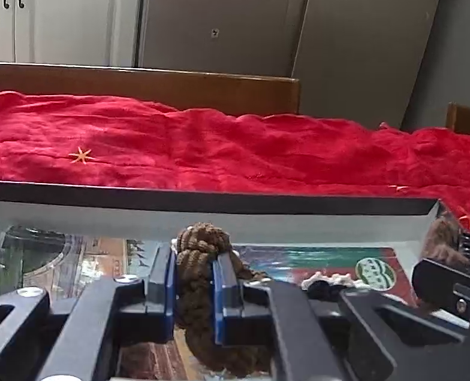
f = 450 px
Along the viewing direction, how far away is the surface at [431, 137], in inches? About 19.5 in.
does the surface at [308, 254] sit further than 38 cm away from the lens Nope.
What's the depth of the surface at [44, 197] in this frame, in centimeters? About 25.5 cm.
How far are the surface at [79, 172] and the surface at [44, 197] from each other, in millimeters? About 67 mm.
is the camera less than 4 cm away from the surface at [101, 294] Nope.
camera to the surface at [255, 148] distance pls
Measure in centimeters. About 40.8 cm.
